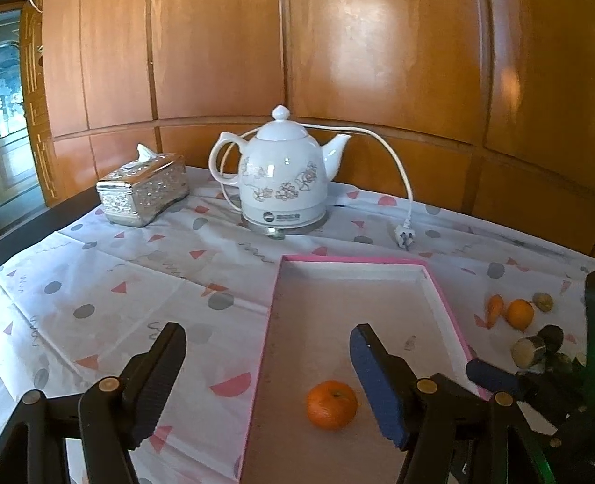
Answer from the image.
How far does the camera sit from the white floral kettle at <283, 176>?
41.3 cm.
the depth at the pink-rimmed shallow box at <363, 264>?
34.9 cm.
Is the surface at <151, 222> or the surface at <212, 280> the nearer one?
The surface at <212, 280>.
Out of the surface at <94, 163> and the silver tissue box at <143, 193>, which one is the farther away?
The surface at <94, 163>.
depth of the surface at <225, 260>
39.2 cm.
